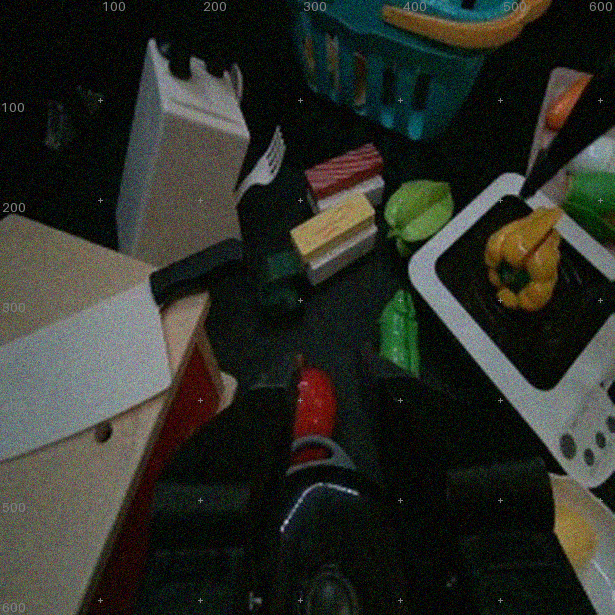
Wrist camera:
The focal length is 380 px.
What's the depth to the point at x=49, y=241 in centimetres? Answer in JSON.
{"estimate_cm": 23.7}
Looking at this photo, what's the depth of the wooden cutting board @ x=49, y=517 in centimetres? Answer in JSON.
{"estimate_cm": 16.8}
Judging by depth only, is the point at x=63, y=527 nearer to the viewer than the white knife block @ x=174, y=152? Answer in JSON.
{"estimate": true}
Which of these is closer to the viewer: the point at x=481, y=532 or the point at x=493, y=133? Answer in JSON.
{"estimate": "point at x=481, y=532"}
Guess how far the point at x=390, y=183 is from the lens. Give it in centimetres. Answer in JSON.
{"estimate_cm": 41.2}
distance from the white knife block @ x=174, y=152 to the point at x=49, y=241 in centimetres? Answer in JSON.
{"estimate_cm": 9.2}
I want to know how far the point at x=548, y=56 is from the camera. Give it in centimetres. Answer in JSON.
{"estimate_cm": 49.9}
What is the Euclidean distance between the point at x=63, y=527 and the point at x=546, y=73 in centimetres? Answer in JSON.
{"estimate_cm": 60.9}
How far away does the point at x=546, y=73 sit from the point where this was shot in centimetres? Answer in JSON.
{"estimate_cm": 48.6}
